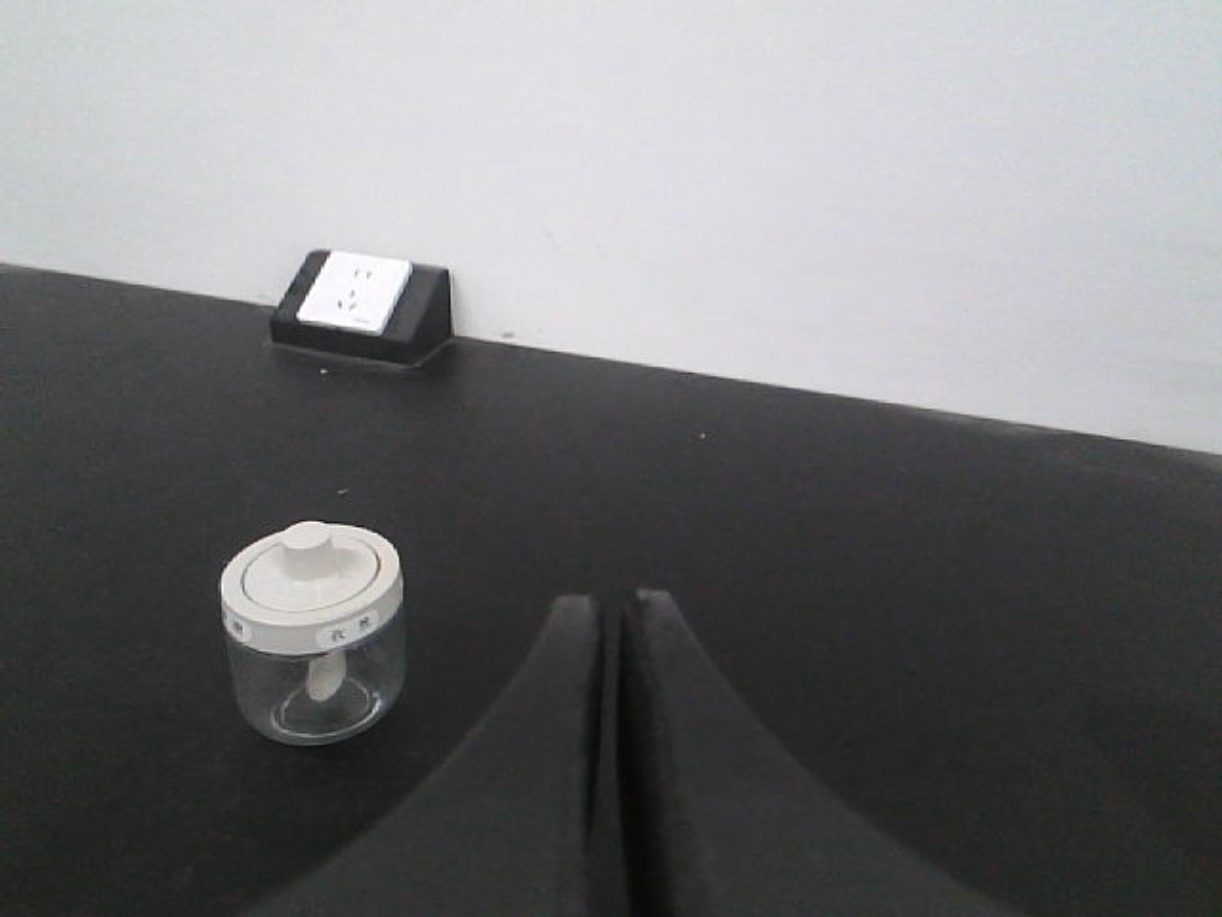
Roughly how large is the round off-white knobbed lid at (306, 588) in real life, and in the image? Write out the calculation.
True size: about 7.9 cm
Endpoints: (220, 588), (401, 588)
Size in the image = 401 - 220 = 181 px
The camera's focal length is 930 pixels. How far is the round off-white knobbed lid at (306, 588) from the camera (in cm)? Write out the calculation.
Distance = focal length * true size / size in the image = 930 * 7.9 / 181 = 40.6 cm
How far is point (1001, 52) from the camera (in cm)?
69.7
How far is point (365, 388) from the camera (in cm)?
80.7
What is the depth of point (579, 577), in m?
0.577
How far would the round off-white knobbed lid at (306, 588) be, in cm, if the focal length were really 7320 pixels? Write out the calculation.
Distance = focal length * true size / size in the image = 7320 * 7.9 / 181 = 319.5 cm
